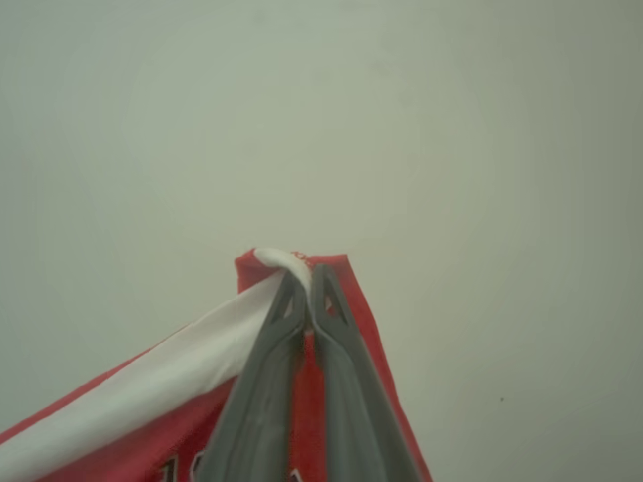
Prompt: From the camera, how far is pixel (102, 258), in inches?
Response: Estimated at 21.1 inches.

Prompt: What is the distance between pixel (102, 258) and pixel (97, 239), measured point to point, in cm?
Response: ~3.2 centimetres

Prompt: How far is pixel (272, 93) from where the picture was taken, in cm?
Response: Close to 57.8 centimetres.

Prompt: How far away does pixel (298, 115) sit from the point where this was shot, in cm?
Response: It's roughly 57.4 centimetres from the lens.

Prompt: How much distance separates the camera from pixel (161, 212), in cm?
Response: Somewhere near 54.9 centimetres.

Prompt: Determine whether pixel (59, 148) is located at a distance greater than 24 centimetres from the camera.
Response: yes

